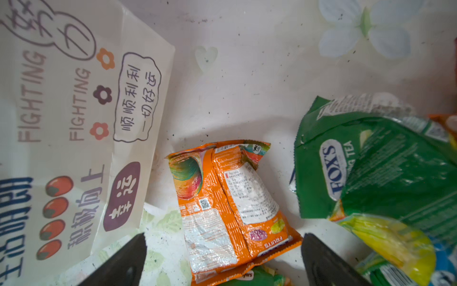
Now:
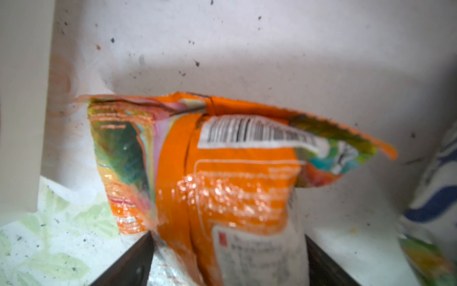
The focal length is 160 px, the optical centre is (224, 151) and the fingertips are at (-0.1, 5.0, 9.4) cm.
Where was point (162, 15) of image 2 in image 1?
[191, 121]
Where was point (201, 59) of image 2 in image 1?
[208, 133]
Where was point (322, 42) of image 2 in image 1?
[253, 115]
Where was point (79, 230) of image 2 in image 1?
[159, 231]
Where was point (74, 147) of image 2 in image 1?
[157, 184]
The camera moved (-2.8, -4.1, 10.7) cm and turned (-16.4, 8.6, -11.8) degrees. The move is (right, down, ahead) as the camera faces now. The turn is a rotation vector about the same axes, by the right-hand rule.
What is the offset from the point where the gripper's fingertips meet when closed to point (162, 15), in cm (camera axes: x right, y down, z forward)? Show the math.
Same point in image 1: (191, 121)
Lens distortion: small
Without the rotation = (191, 121) rotated by (16.4, -8.6, 11.8) degrees = (173, 57)
Parallax in y = 57 - 15 = 42 px
Pixels from centre = 57 - 151 = -94 px
Depth = (focal length × move down - pixels from centre × move ahead) / parallax = (160 × (-4.1) - (-94) × 10.7) / 42 = (-656 - (-1005.8)) / 42 = 349.8 / 42 = 8.3 cm
Right of the camera ≈ -3.2 cm
Down from the camera ≈ -6.6 cm
From the fingertips = (right, down, depth) - fingertips = (-3.2, -6.6, 8.3) - (-0.1, 5.0, 9.4) = (-3.1, -11.6, -1.1) cm
Between the fingers? no
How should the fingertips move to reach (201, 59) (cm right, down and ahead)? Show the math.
Same point in image 1: (208, 133)
Lens distortion: small, but non-square pixels can throw off triangulation
Estimated depth ≈ 8.9 cm
Right of the camera ≈ -1.2 cm
Down from the camera ≈ -4.8 cm
From the fingertips = (right, down, depth) - fingertips = (-1.2, -4.8, 8.9) - (-0.1, 5.0, 9.4) = (-1.1, -9.8, -0.5) cm
Between the fingers? no
